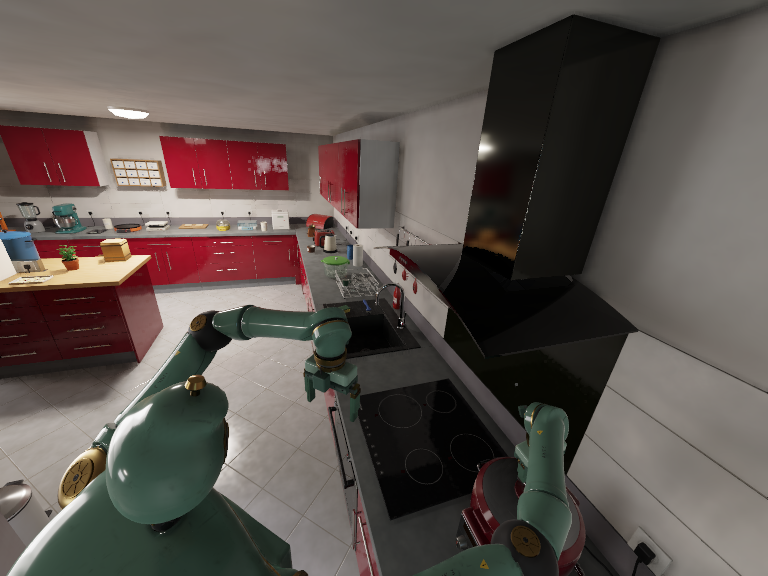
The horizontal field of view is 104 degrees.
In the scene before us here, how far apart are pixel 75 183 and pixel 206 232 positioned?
1.587m

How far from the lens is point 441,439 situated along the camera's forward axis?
1317 millimetres

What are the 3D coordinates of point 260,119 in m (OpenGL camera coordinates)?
(-1.269, 1.731, -3.072)

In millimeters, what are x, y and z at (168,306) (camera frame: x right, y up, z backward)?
(-2989, -257, -4148)

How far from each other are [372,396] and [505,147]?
1242mm

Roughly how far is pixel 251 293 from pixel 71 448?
8.977 ft

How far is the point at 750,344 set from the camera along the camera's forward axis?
622 mm

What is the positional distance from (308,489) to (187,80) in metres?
2.461

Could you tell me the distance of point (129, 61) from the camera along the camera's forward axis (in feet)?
3.940

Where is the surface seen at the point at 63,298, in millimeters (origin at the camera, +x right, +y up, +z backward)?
(-2803, -92, -2616)

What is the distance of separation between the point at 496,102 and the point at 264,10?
2.113 ft

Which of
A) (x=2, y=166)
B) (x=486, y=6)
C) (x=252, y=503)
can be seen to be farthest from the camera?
(x=2, y=166)

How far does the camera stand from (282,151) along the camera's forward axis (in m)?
4.471

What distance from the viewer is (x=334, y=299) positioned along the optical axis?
256.0 cm

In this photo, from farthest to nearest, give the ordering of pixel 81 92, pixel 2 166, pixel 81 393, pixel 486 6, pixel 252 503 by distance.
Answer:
pixel 2 166 → pixel 81 393 → pixel 81 92 → pixel 252 503 → pixel 486 6

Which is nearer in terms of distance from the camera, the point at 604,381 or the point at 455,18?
the point at 455,18

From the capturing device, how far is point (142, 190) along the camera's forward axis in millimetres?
4390

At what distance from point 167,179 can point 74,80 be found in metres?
3.208

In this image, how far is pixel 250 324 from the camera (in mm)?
635

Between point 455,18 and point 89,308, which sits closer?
point 455,18

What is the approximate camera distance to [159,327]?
11.659 ft

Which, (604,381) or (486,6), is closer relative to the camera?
(486,6)

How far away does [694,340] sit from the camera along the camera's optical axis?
708mm
